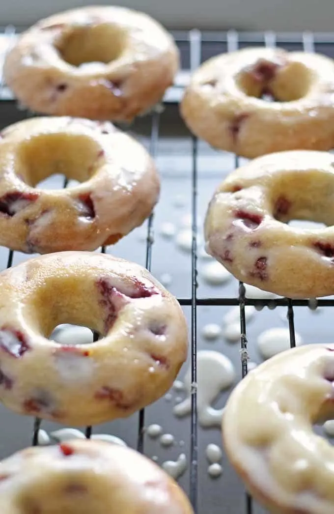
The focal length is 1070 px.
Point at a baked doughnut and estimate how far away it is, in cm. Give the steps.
Location: (93, 63)
Endpoints: (3, 71), (178, 57)
Apparent span = √((178 - 3)² + (71 - 57)²) = 176 px
Physical span ≈ 7.9 cm
Distance = focal length · physical span / apparent span = 1070 · 7.9 / 176 = 48.0 cm
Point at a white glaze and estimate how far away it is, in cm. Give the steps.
Location: (208, 387)
Endpoints: (199, 423), (218, 352)
Apparent span = √((218 - 199)² + (423 - 352)²) = 73 px
Physical span ≈ 3.0 cm
Distance = focal length · physical span / apparent span = 1070 · 3.0 / 73 = 44.0 cm
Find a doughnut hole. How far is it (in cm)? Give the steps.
Location: (57, 157)
Endpoints: (15, 160), (102, 154)
Apparent span = √((102 - 15)² + (160 - 154)²) = 87 px
Physical span ≈ 3.7 cm
Distance = focal length · physical span / apparent span = 1070 · 3.7 / 87 = 45.5 cm
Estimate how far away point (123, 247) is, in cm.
47.7
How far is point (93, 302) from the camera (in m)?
0.395
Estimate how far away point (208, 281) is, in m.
0.468
